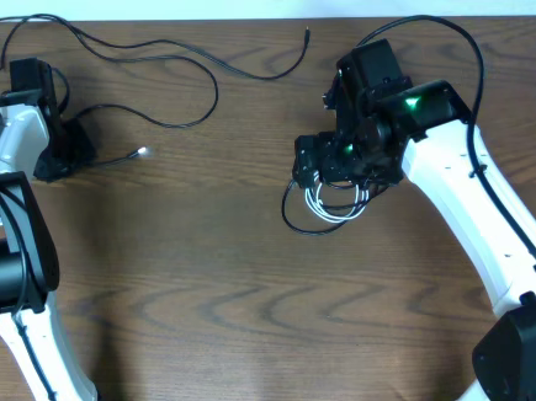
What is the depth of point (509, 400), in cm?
47.0
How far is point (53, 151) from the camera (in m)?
0.819
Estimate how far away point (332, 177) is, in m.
0.702
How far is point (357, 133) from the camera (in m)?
0.668
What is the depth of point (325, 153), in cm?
70.5
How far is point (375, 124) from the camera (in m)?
0.550
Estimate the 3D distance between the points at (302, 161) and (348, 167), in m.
0.058
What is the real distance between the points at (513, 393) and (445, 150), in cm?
21.3
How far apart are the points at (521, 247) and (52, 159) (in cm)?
64.5
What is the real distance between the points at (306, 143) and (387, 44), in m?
0.166
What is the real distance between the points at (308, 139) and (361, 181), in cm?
8.6
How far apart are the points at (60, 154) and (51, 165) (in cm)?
5.4
